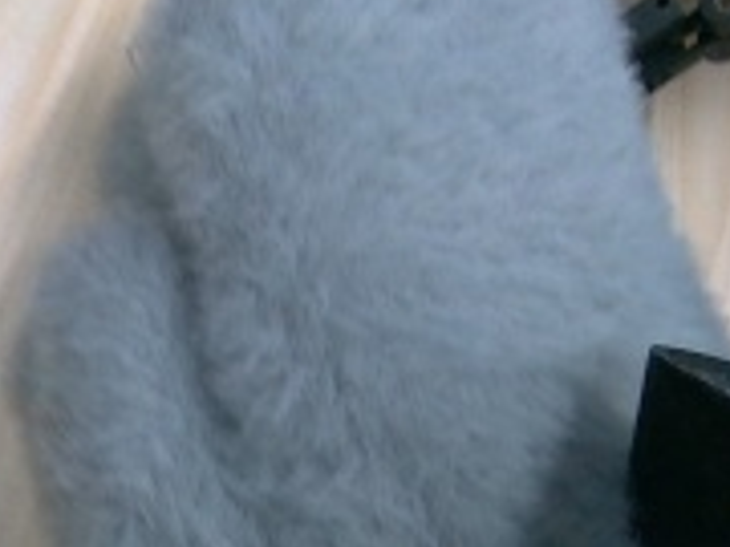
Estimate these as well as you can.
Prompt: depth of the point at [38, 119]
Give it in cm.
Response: 18.2 centimetres, roughly.

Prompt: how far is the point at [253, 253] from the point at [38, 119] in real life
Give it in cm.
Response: That's roughly 9.7 centimetres.

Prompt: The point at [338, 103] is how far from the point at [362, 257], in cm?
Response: It's about 3.7 centimetres.

